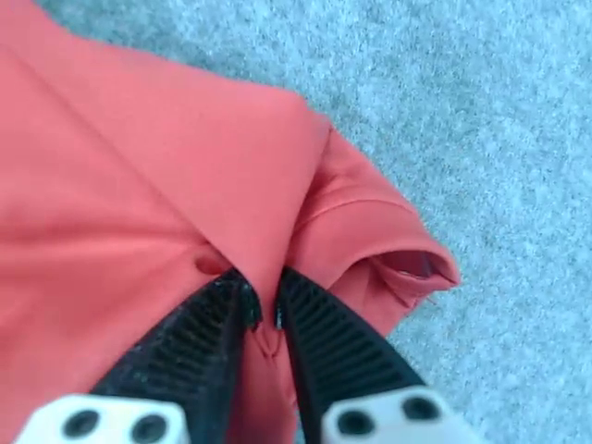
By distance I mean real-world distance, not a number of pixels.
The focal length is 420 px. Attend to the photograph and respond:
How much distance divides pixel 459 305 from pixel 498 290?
0.02m

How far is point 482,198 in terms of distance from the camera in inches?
7.27

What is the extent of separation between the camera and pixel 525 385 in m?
0.20

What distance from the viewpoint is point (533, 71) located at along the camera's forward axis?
189 millimetres

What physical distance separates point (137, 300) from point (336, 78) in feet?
0.34

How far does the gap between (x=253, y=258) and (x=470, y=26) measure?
5.22 inches

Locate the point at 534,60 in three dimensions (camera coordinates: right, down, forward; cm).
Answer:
(10.9, -7.0, 18.9)

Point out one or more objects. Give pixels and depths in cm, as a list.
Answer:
- red shirt (185, 166): 12.6 cm

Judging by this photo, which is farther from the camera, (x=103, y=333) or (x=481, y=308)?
(x=481, y=308)

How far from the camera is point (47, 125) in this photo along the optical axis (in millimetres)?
117

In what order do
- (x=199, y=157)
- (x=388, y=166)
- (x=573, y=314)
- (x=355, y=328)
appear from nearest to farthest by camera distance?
(x=355, y=328) < (x=199, y=157) < (x=388, y=166) < (x=573, y=314)

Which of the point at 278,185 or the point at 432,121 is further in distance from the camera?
the point at 432,121

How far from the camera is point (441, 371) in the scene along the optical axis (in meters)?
0.18

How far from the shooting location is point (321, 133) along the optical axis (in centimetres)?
13.8

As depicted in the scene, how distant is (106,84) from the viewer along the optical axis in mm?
119

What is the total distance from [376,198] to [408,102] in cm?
4.9

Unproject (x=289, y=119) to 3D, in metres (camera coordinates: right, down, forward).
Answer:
(0.000, -0.030, 0.132)

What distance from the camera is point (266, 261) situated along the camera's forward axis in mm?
130
